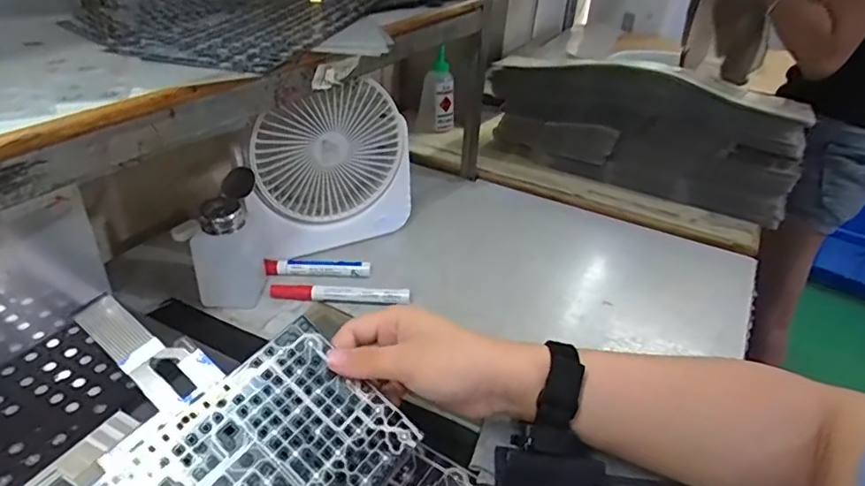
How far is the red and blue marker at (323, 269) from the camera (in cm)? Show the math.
Edge pixels: (264, 266), (370, 269)
Real span across the view ≈ 11.3 cm
Span in pixels = √((370 − 264)² + (269 − 266)²) = 106 px
Focal length ≈ 550 px
Distance from the camera = focal length × real span ÷ span in pixels = 550 × 11.3 ÷ 106 = 58.6 cm
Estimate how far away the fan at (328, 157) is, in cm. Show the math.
Edge pixels: (328, 89), (327, 250)
Real span across the view ≈ 17.1 cm
Span in pixels = √((328 − 327)² + (250 − 89)²) = 161 px
Distance from the camera = focal length × real span ÷ span in pixels = 550 × 17.1 ÷ 161 = 58.4 cm
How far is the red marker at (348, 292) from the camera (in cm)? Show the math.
Edge pixels: (268, 291), (410, 297)
Real span across the view ≈ 14.3 cm
Span in pixels = √((410 − 268)² + (297 − 291)²) = 142 px
Distance from the camera = focal length × real span ÷ span in pixels = 550 × 14.3 ÷ 142 = 55.4 cm
